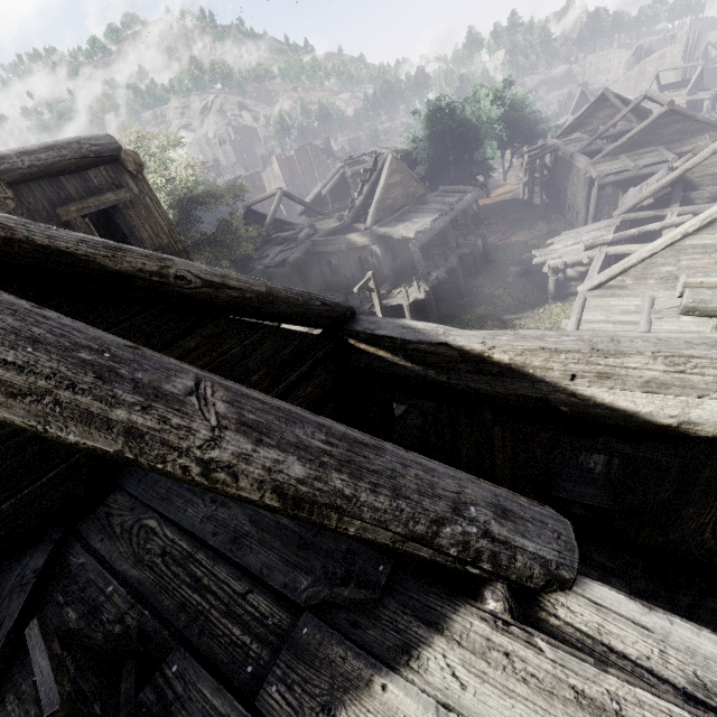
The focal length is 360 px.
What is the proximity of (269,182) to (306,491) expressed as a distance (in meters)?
88.9

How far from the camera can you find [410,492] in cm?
151

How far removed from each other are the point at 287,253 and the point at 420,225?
7.99 m

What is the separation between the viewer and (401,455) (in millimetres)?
1593

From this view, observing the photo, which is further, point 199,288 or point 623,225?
point 623,225

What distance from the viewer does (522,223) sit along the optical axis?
3484 centimetres

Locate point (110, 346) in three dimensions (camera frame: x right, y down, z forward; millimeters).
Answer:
(-902, -43, 1304)

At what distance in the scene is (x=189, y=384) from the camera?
53.2 inches

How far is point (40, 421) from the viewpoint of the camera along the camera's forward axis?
1207mm

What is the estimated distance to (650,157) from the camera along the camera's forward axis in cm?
2533

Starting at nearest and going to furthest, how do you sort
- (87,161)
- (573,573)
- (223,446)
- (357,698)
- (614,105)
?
(223,446), (357,698), (573,573), (87,161), (614,105)

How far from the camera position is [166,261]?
9.87 ft

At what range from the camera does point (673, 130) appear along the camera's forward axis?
2503cm

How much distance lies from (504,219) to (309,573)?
42252 mm

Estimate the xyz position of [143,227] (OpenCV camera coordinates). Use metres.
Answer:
(-4.34, -2.64, 7.25)

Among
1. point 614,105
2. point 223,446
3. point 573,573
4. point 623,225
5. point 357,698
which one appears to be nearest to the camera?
point 223,446

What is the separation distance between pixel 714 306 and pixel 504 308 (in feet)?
58.3

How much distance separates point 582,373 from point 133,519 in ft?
12.8

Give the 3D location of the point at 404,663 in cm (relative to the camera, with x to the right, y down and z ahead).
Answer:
(19, 128, 150)

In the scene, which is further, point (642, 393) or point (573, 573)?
point (642, 393)

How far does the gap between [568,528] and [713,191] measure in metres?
26.7

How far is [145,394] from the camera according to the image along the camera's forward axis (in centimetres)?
126

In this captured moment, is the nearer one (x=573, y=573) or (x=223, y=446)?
(x=223, y=446)
